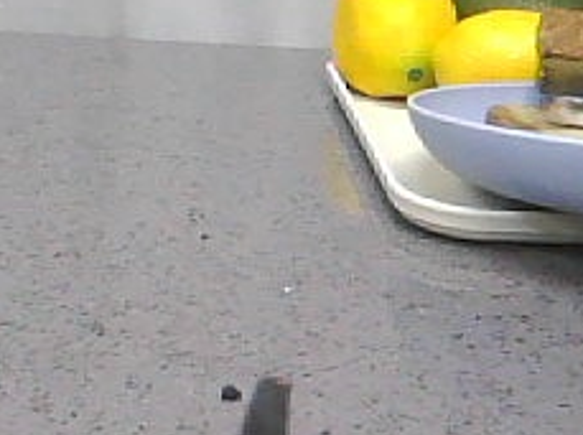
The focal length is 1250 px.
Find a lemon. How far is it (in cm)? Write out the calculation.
Position in the image: (393, 8)
Edges: (334, 26), (449, 26)
Span in pixels = 449 - 334 = 115 px
Physical span: about 6.0 cm
Distance = focal length * physical span / span in pixels = 1250 * 6.0 / 115 = 65.2 cm
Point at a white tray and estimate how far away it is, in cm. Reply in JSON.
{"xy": [431, 194], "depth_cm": 50.5}
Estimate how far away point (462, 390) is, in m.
0.354
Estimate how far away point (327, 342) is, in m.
0.380
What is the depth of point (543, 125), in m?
0.491
